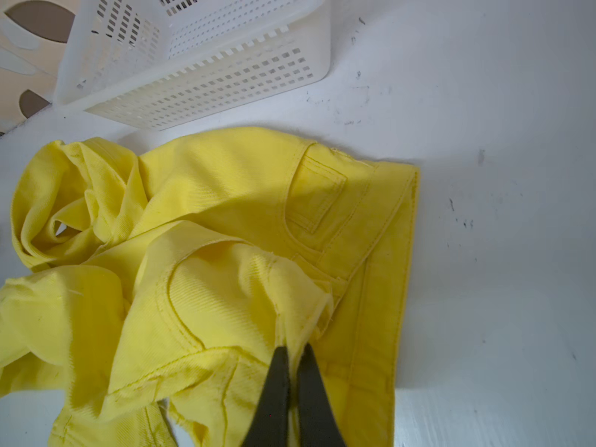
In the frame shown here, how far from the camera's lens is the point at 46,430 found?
0.994 feet

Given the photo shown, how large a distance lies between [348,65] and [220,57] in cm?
14.0

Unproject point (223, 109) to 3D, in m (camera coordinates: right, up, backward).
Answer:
(-0.096, 0.136, -0.315)

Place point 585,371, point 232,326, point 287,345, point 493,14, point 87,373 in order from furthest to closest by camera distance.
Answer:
point 493,14, point 87,373, point 585,371, point 232,326, point 287,345

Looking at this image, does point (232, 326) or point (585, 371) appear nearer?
point (232, 326)

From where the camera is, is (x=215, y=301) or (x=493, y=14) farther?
(x=493, y=14)

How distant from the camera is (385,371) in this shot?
0.608 feet

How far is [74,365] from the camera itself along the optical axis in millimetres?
196

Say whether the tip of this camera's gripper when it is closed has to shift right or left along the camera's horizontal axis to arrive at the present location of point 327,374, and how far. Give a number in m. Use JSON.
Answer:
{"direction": "right", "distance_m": 0.025}

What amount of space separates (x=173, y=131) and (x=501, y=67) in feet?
1.241

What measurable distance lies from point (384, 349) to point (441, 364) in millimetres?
40

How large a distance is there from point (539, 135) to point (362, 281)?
0.560 feet

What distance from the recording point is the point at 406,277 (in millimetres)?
197

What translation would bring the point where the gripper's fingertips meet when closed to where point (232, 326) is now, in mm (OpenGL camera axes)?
(-28, 4, -22)

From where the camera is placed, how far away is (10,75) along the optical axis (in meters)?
0.495

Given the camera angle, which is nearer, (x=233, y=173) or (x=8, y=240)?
(x=233, y=173)

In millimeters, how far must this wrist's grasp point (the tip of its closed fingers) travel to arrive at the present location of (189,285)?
69

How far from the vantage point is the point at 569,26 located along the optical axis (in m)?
0.212

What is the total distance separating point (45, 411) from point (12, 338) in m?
0.163

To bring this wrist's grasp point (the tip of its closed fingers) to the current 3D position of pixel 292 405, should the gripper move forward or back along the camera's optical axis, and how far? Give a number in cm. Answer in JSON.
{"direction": "back", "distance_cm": 1.9}

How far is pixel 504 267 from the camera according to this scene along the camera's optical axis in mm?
187

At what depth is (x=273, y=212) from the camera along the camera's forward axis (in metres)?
0.234

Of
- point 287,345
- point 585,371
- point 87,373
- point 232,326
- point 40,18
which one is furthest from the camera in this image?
point 40,18

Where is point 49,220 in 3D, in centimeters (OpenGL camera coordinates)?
(-31.2, 0.4, -30.0)

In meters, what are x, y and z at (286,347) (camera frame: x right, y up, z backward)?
(-0.004, -0.041, -0.090)

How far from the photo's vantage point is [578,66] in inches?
7.96

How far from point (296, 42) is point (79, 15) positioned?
33.4 centimetres
